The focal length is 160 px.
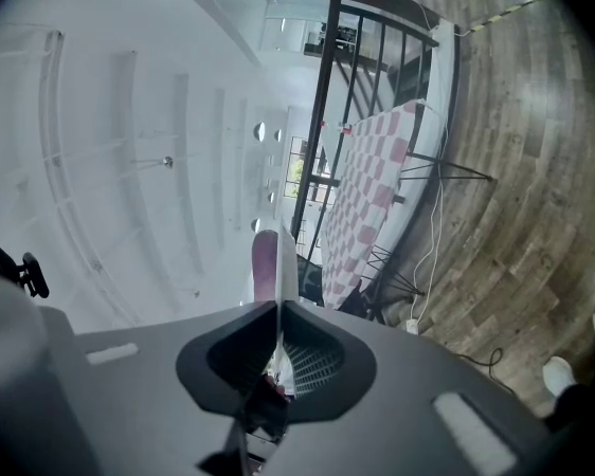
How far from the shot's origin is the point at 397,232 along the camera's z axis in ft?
4.57

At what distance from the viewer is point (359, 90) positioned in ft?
6.04

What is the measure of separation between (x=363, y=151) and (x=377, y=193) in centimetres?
33.1

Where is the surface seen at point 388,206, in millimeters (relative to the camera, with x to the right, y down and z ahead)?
(370, -123, 607)

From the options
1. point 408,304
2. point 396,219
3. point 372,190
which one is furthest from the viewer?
point 396,219

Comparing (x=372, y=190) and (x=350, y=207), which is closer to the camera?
(x=372, y=190)

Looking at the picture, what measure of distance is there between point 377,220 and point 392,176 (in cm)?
19.0

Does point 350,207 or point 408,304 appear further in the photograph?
point 408,304

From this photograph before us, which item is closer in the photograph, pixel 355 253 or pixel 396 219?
pixel 355 253

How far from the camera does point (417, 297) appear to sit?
1.10m

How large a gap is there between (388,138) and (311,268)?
3.992 ft

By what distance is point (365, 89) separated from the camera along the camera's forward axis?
180.2 cm

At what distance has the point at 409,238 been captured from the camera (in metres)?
1.34

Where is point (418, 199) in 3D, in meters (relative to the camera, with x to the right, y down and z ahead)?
(1.040, -0.312, 1.187)

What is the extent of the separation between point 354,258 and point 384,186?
0.36 m

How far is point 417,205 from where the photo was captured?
3.992 feet

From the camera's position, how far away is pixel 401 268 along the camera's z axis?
1.37 meters

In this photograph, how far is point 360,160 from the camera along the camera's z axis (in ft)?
2.64

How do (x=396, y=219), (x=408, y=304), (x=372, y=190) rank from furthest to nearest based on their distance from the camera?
(x=396, y=219) > (x=408, y=304) > (x=372, y=190)

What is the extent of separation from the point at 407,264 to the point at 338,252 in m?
0.83

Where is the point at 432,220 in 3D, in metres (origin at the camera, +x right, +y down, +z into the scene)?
(1.079, -0.122, 1.086)

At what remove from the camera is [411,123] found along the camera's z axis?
42.3cm

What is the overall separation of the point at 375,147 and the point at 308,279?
1289mm
